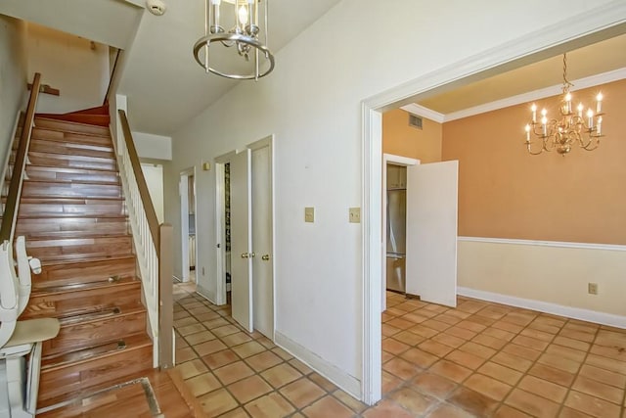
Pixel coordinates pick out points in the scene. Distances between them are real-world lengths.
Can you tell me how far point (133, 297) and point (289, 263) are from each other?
4.60 feet

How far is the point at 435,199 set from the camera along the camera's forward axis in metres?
4.00

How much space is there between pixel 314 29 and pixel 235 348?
3069 millimetres

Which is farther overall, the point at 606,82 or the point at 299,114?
the point at 606,82

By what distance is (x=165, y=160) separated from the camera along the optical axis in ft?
18.5

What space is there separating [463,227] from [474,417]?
3223 mm

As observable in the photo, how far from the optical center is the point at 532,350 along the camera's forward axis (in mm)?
2705

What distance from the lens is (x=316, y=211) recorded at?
2.44 metres

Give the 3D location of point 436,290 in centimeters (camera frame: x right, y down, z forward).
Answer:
(175, 115, 401)

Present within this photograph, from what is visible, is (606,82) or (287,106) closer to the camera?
(287,106)

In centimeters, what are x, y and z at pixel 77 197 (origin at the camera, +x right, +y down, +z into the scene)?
(-252, -13, 303)

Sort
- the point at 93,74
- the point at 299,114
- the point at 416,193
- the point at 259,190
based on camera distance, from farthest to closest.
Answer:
the point at 93,74 → the point at 416,193 → the point at 259,190 → the point at 299,114

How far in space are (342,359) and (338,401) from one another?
28 centimetres

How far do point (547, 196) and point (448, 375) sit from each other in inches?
115

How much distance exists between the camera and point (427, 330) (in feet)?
10.5

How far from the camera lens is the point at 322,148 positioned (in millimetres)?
2375

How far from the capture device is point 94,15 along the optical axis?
248 centimetres

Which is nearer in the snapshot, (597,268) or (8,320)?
(8,320)

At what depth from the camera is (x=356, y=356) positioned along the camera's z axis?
2096 millimetres

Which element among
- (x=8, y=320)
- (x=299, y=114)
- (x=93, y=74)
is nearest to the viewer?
(x=8, y=320)

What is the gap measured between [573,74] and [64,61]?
7.46 m

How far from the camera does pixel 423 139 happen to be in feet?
14.7

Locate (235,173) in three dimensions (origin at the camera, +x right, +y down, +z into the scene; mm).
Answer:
(-942, -427, 3424)
